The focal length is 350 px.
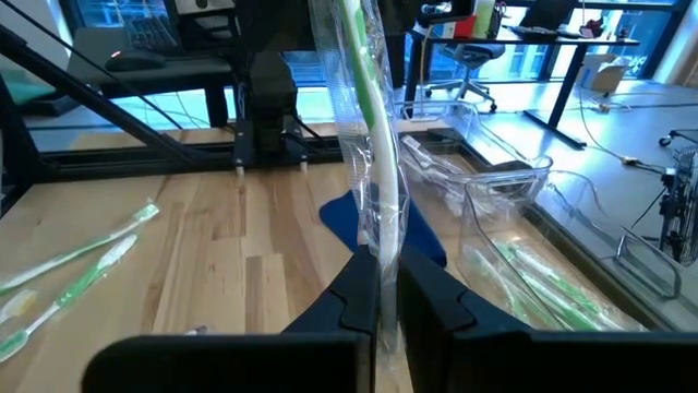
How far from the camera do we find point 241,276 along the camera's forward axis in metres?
0.405

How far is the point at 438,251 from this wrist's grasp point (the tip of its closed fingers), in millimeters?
351

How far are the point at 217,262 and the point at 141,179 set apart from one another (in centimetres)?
24.8

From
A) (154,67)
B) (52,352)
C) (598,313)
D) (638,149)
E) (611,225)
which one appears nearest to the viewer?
(52,352)

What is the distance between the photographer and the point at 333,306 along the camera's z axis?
0.066 meters

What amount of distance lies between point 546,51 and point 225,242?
4.284 meters

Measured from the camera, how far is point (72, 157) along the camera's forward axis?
0.567 metres

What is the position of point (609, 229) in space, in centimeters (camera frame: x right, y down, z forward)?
(137.7, 18.4, 191.5)

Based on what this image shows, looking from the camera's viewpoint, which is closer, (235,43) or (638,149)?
(235,43)

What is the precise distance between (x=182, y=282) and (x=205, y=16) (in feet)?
0.959

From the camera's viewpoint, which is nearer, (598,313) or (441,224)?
(598,313)

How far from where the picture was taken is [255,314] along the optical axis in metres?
0.363

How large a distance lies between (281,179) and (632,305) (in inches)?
19.39

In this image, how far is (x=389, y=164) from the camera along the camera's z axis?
0.099m

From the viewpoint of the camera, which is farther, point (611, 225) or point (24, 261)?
point (611, 225)

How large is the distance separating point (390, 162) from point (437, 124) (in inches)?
27.25

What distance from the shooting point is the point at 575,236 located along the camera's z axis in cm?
46.7

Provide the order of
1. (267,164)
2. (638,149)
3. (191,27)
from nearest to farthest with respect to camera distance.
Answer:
(191,27) < (267,164) < (638,149)

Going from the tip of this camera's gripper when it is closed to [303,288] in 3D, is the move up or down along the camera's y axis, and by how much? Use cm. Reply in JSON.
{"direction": "down", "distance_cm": 8.5}

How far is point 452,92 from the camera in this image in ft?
11.590

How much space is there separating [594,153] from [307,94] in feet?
8.246

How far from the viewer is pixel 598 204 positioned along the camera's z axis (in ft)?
6.961

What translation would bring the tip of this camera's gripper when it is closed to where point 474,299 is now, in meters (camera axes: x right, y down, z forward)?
(0.013, 0.002, -0.040)

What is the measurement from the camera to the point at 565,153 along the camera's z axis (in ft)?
8.825

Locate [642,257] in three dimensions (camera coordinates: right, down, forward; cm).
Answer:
(142.3, 30.4, 174.4)

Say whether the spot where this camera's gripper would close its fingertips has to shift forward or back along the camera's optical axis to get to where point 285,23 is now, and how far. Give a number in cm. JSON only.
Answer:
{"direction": "forward", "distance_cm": 7.8}

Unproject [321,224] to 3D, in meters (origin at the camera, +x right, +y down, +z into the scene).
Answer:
(-0.049, 0.039, 0.494)
